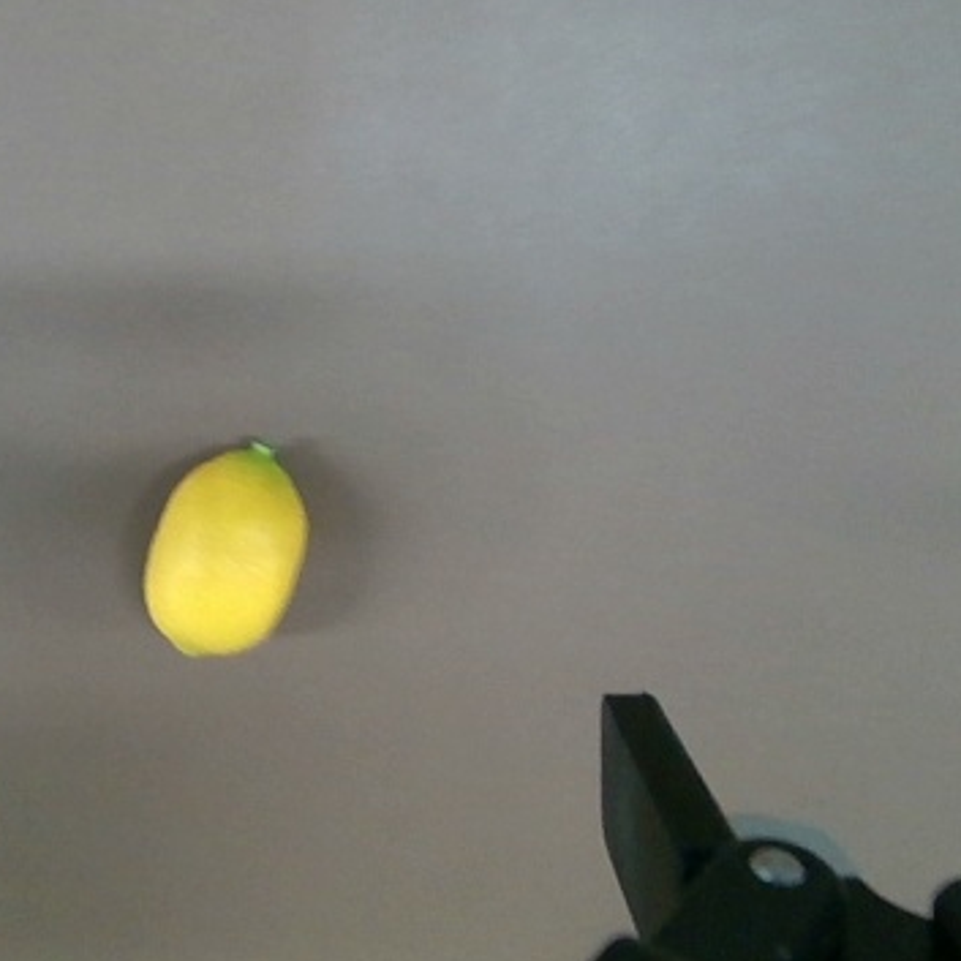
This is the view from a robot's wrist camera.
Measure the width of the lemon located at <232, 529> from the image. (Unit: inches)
About 2.3 in.
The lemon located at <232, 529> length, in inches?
Approximately 3.5 in.
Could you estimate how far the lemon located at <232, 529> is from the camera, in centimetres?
Its depth is about 41.9 cm.
